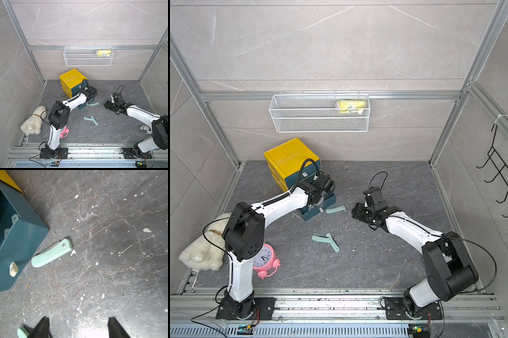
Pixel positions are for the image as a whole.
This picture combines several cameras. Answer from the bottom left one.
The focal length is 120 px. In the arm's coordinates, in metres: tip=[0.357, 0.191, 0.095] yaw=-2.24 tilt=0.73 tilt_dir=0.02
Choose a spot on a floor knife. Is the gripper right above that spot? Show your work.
Floor knife: at (52, 255)
Going straight down, the gripper lands at: (108, 297)
Error right in the image ≈ -0.100 m
Error up in the image ≈ 0.060 m
Image right, in the arm's axes = (cos(yaw), sin(yaw)) = (cos(-2.24), sin(-2.24)) = (-0.620, -0.784)
Image up, in the arm's axes = (-sin(yaw), cos(yaw)) = (0.784, -0.620)
Move = error right × image right + error up × image up = -0.100 × (-0.620, -0.784) + 0.060 × (0.784, -0.620) = (0.109, 0.041) m
Goal = tip + move = (0.357, 0.191) + (0.109, 0.041) = (0.466, 0.232) m
Distance to move = √(0.109² + 0.041²) = 0.116 m
Lined up (within 0.02 m)? 0.116 ≥ 0.02, so no
